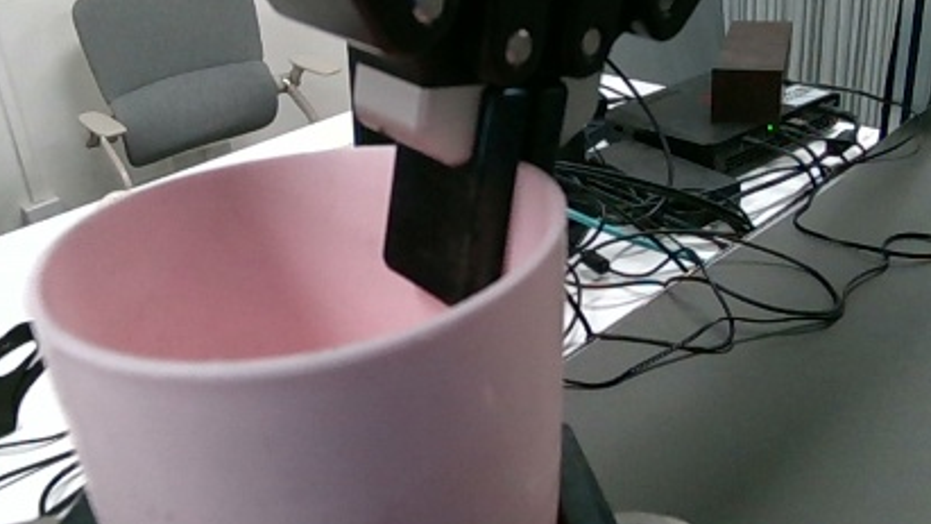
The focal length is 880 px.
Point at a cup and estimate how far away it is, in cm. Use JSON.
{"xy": [322, 448], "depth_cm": 8.9}
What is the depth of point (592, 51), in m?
0.138
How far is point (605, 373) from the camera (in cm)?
72.2
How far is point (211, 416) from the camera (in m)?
0.086
